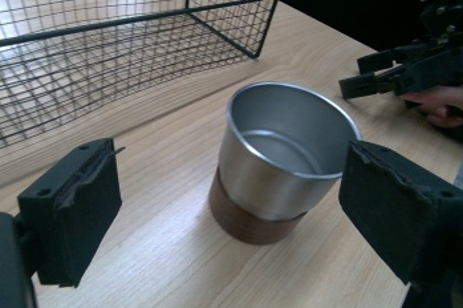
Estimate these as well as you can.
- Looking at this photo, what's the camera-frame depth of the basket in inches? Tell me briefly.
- Around 14.4 inches.
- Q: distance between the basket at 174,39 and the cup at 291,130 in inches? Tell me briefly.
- Best guess: 9.0 inches.
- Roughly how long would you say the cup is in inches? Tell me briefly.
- About 4.3 inches.
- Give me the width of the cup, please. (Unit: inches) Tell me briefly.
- Looks like 2.4 inches.
